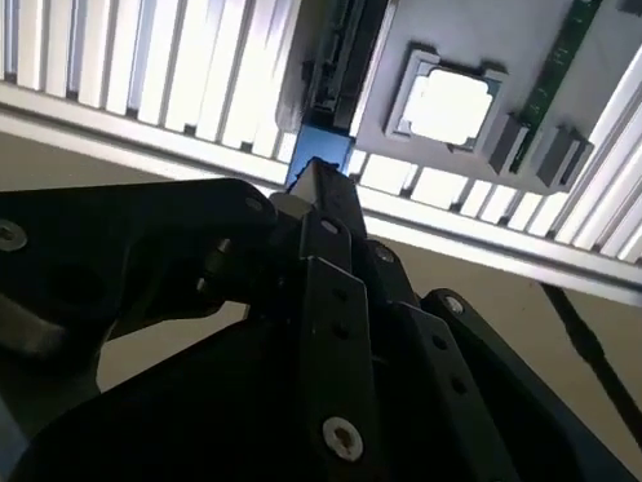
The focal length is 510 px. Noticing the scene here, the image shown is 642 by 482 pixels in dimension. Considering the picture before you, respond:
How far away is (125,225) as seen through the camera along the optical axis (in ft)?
0.287

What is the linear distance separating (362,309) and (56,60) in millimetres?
314

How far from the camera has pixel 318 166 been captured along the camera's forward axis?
15.7 centimetres

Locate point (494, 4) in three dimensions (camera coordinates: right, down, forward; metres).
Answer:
(0.100, -0.137, 0.291)

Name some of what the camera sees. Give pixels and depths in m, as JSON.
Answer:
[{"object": "square silver processor chip", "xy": [450, 105], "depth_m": 0.313}, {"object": "disk", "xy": [346, 22], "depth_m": 0.164}, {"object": "green memory strip", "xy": [566, 49], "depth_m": 0.297}]

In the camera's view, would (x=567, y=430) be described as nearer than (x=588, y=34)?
Yes

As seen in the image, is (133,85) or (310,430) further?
(133,85)

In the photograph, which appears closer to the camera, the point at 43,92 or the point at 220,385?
the point at 220,385

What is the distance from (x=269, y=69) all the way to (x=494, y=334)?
0.831 feet

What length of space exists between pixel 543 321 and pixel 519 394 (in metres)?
1.452

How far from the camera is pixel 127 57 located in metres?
0.318

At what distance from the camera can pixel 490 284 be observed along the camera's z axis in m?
1.377

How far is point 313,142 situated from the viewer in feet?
0.592

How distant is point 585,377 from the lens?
4.876 ft

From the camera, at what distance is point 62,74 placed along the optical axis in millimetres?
323

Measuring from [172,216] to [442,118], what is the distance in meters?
0.254

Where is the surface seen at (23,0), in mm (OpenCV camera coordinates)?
(-183, -148, 299)

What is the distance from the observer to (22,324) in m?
0.065
